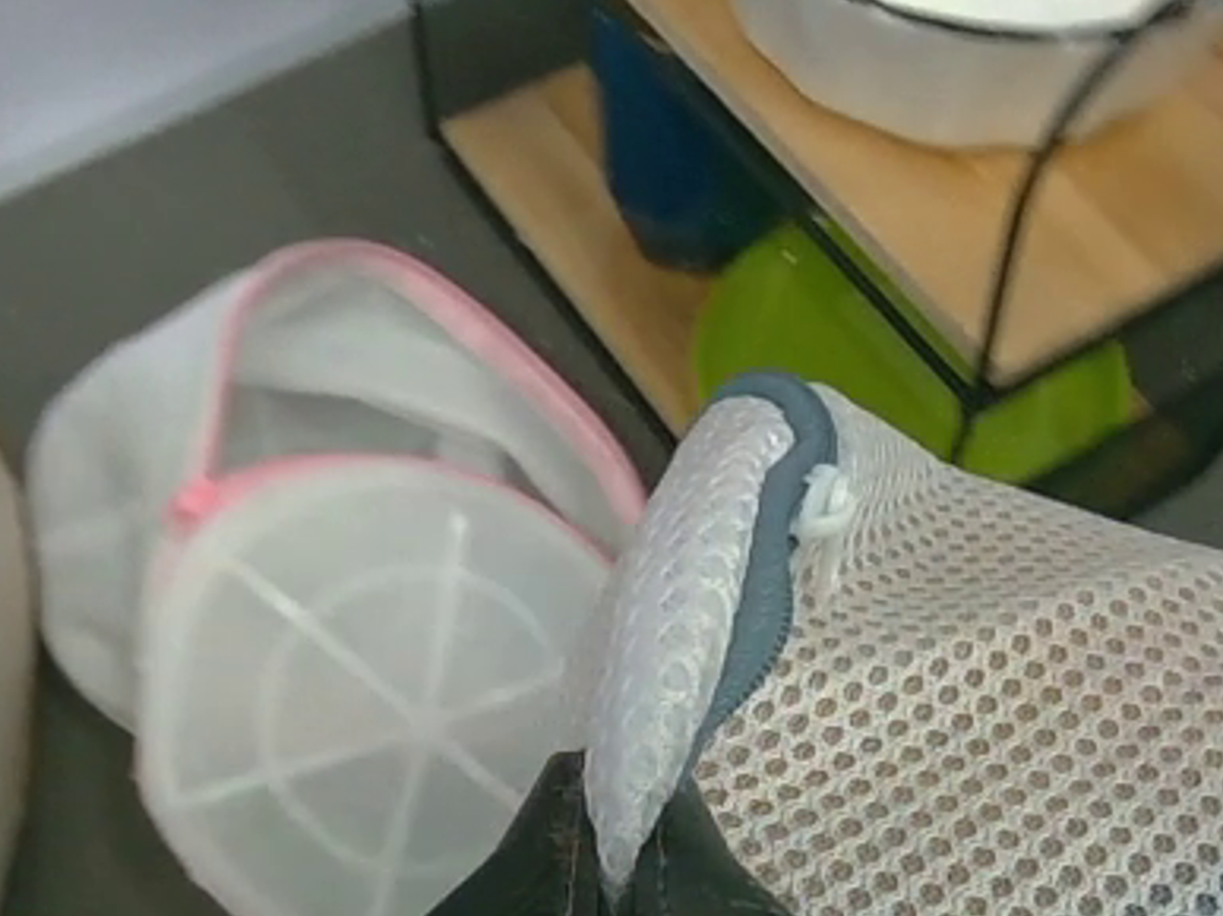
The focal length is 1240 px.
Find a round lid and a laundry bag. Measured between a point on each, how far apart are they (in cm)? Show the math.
Round lid: at (361, 626), depth: about 34.6 cm
Laundry bag: at (333, 516), depth: about 34.8 cm
Difference in the image plane: about 3.2 cm
Depth difference = 34.8 - 34.6 = 0.2 cm
Straight-line distance = sqrt(difference in the image plane^2 + depth difference^2) = sqrt(3.2^2 + 0.2^2) = 3.2 cm
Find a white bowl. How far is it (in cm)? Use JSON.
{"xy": [937, 7], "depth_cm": 26.0}
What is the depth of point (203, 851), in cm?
35.0
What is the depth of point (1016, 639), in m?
0.156
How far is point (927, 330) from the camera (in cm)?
28.2
